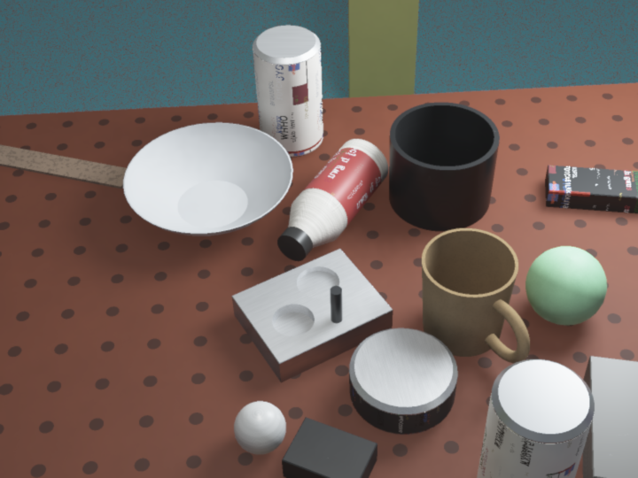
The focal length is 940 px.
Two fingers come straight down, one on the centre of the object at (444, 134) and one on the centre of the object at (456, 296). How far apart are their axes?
0.17 m

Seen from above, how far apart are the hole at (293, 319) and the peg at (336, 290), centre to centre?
0.04 m

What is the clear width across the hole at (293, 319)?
0.04 m

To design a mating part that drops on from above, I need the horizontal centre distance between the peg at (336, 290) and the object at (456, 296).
0.11 m

